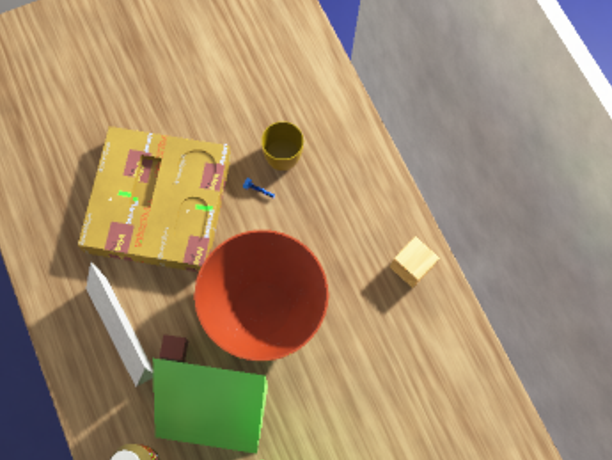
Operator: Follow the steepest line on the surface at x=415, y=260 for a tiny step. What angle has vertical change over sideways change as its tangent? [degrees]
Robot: 1
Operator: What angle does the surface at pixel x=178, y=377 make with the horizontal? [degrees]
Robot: 54
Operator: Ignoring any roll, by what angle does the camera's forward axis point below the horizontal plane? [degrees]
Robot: 72
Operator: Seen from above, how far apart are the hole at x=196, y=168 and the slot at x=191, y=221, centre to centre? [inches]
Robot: 3
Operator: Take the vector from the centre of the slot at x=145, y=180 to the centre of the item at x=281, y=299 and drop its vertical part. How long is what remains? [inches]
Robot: 9
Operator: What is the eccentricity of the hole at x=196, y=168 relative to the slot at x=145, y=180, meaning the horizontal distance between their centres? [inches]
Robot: 3
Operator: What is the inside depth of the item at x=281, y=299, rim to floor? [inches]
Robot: 3
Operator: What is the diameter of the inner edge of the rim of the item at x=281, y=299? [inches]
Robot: 6
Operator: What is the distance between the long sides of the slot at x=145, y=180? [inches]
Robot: 1
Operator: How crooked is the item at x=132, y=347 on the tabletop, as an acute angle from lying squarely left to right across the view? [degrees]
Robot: 60
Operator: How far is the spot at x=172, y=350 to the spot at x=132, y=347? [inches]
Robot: 2
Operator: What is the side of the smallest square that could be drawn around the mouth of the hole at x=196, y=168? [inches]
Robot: 2
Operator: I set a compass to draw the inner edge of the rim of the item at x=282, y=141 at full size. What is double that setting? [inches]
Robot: 2
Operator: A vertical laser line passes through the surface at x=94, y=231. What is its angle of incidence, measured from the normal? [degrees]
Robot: 0
